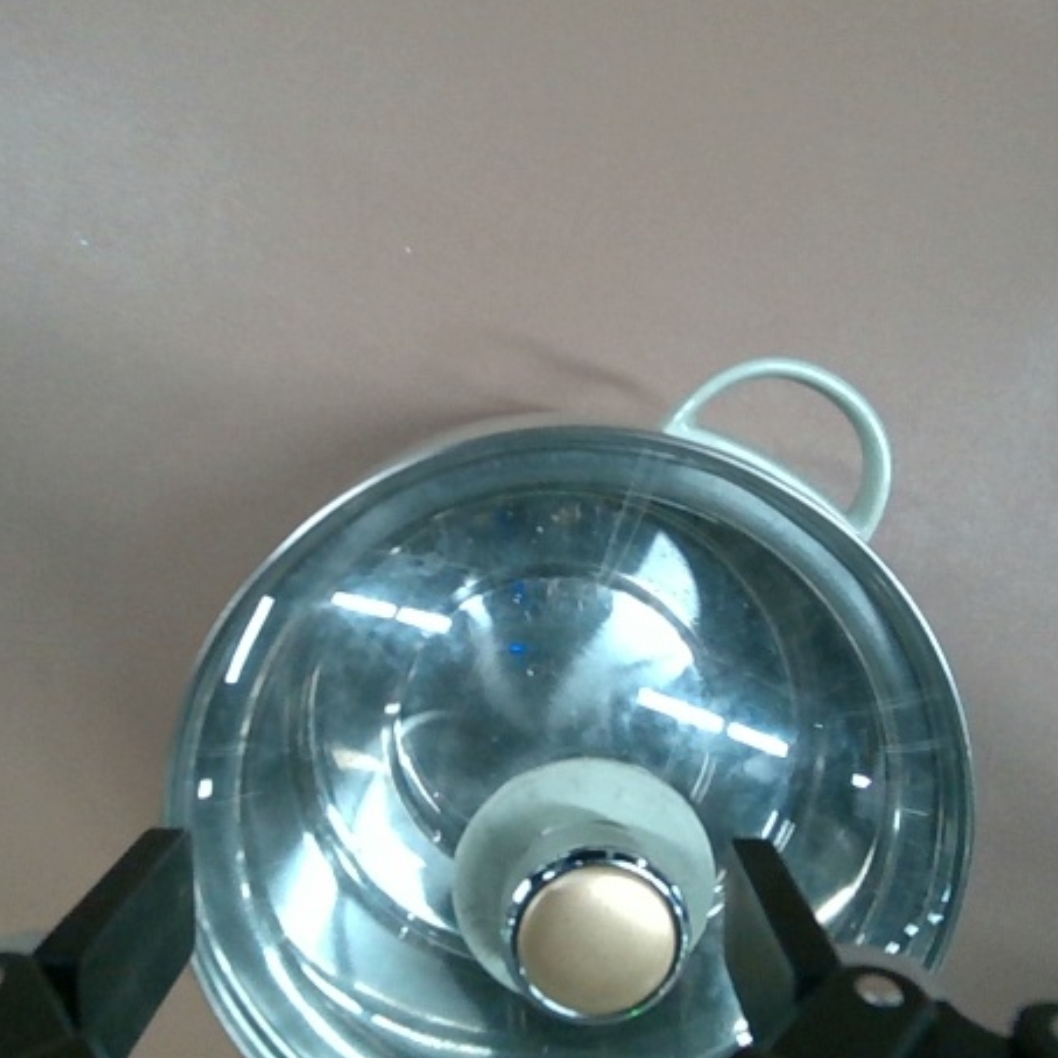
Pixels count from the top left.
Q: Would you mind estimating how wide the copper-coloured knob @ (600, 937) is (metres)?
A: 0.037 metres
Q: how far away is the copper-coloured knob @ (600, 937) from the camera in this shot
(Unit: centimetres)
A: 20.9 centimetres
